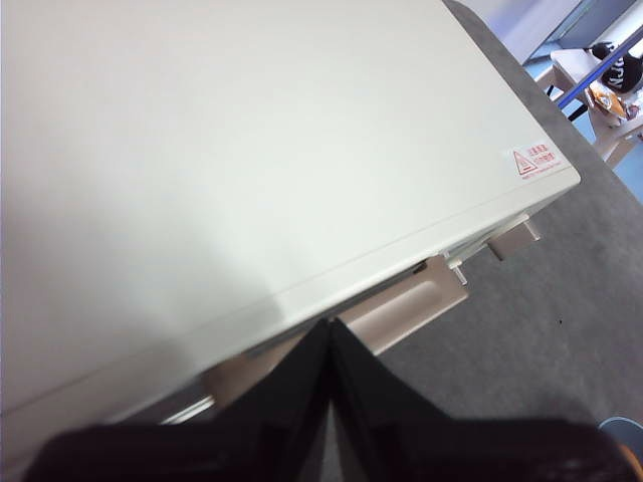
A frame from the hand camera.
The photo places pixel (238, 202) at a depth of 7.2 inches.
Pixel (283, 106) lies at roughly 8.6 inches from the camera.
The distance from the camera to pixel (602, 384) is 20.2 inches.
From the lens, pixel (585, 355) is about 20.6 inches away.
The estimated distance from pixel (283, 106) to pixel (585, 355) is 18.9 inches.
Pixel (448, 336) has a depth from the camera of 17.9 inches.
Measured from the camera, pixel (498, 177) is 10.5 inches away.
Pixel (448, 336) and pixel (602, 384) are 8.2 inches apart.
